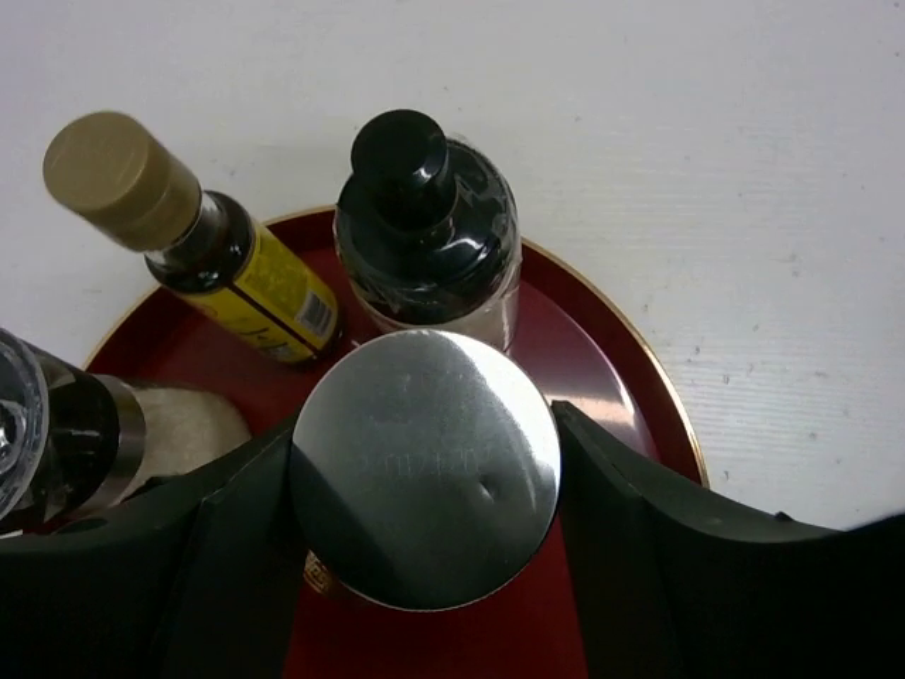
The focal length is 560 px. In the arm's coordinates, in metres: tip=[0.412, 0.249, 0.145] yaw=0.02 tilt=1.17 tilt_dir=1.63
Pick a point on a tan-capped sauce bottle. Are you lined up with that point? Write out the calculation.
Tan-capped sauce bottle: pixel (111, 173)
Going straight down, the gripper lands at: (436, 416)
Offset right in the picture ≈ -0.075 m
Offset up in the picture ≈ 0.057 m
Picture right, in the arm's axes = (cos(yaw), sin(yaw)) = (cos(0.02), sin(0.02)) = (1.000, 0.020)
Picture up, in the arm's axes = (-sin(yaw), cos(yaw)) = (-0.020, 1.000)
Move = offset right × picture right + offset up × picture up = -0.075 × (1.000, 0.020) + 0.057 × (-0.020, 1.000) = (-0.076, 0.056) m
New position = tip + move = (0.412, 0.249) + (-0.076, 0.056) = (0.336, 0.305) m
Length of the move = √((-0.076)² + 0.056²) = 0.094 m
Lined up (within 0.02 m)? 0.094 ≥ 0.02, so no
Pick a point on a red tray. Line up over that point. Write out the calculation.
Red tray: pixel (586, 357)
Going straight down, the gripper lands at: (436, 416)
Offset right in the picture ≈ 0.057 m
Offset up in the picture ≈ 0.047 m
Picture right, in the arm's axes = (cos(yaw), sin(yaw)) = (cos(0.02), sin(0.02)) = (1.000, 0.020)
Picture up, in the arm's axes = (-sin(yaw), cos(yaw)) = (-0.020, 1.000)
Move = offset right × picture right + offset up × picture up = 0.057 × (1.000, 0.020) + 0.047 × (-0.020, 1.000) = (0.056, 0.048) m
New position = tip + move = (0.412, 0.249) + (0.056, 0.048) = (0.468, 0.297) m
Length of the move = √(0.056² + 0.048²) = 0.074 m
Lined up before moving (within 0.02 m)? 0.074 ≥ 0.02, so no
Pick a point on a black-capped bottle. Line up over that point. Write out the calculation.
Black-capped bottle: pixel (429, 244)
Going straight down, the gripper lands at: (436, 416)
Offset right in the picture ≈ -0.002 m
Offset up in the picture ≈ 0.051 m
Picture right, in the arm's axes = (cos(yaw), sin(yaw)) = (cos(0.02), sin(0.02)) = (1.000, 0.020)
Picture up, in the arm's axes = (-sin(yaw), cos(yaw)) = (-0.020, 1.000)
Move = offset right × picture right + offset up × picture up = -0.002 × (1.000, 0.020) + 0.051 × (-0.020, 1.000) = (-0.003, 0.051) m
New position = tip + move = (0.412, 0.249) + (-0.003, 0.051) = (0.409, 0.300) m
Length of the move = √((-0.003)² + 0.051²) = 0.051 m
Lined up before moving (within 0.02 m)? 0.051 ≥ 0.02, so no
